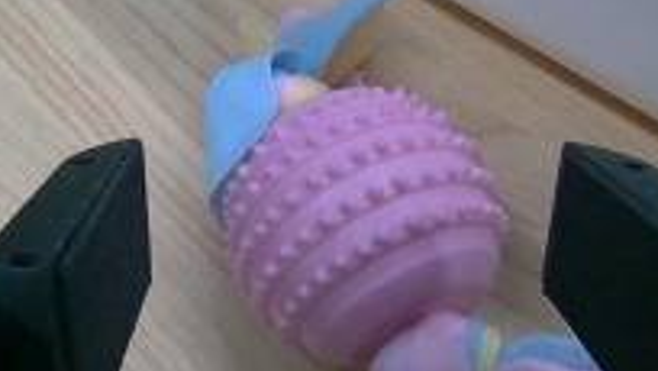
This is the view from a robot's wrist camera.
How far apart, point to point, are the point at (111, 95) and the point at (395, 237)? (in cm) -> 11 cm.
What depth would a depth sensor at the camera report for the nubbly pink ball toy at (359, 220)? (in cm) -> 12 cm.
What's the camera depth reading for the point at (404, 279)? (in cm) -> 12 cm.
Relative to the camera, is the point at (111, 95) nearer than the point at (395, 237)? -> Nope.
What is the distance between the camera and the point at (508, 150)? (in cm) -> 19 cm.
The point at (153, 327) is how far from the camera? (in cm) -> 17 cm.
